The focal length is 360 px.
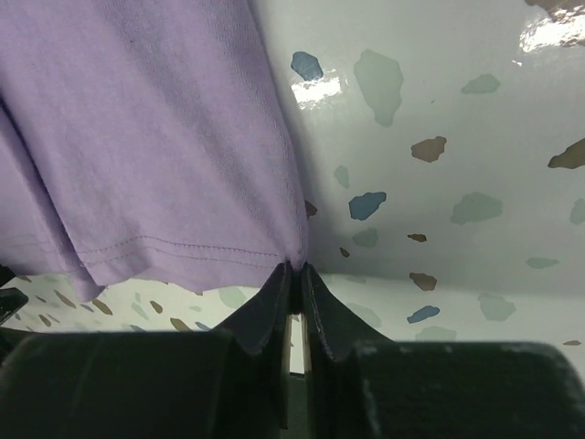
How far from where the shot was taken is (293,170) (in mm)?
121

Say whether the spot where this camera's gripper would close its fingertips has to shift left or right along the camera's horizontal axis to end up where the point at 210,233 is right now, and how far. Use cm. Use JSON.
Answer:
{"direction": "left", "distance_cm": 3.7}

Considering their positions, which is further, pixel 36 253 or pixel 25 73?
pixel 36 253

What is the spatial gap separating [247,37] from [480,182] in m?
0.079

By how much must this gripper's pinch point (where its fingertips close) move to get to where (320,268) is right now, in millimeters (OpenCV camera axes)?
(10, 0, 3)

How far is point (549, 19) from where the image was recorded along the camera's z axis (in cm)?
7.7

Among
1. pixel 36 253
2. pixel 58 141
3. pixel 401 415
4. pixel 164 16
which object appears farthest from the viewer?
pixel 36 253

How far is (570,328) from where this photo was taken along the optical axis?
128 mm

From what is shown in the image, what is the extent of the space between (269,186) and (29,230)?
0.174 m

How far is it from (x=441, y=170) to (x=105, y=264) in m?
0.156

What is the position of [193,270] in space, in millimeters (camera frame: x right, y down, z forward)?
(-50, 21, 170)

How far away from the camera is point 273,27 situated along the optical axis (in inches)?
3.84

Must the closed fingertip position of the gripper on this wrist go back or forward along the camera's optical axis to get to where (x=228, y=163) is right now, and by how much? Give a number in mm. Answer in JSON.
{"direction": "back", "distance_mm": 24}

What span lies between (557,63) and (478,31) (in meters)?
0.019

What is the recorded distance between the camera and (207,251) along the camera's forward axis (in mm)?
160

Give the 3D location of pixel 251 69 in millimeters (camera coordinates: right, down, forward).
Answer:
(-14, -45, 103)

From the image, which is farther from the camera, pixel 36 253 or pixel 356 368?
pixel 36 253

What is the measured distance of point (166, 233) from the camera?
162 mm

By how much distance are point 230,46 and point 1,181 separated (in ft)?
0.549

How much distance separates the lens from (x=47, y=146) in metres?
0.153

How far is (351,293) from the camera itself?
15.6cm

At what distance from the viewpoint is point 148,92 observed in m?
0.118

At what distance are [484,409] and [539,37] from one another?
0.280 ft

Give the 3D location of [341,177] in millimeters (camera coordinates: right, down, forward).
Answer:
(14, -16, 121)

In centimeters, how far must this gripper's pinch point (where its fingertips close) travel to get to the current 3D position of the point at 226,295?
6.0

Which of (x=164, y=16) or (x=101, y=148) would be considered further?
(x=101, y=148)

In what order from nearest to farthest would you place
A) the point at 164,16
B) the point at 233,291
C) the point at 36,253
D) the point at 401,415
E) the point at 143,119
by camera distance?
the point at 401,415 < the point at 164,16 < the point at 143,119 < the point at 233,291 < the point at 36,253
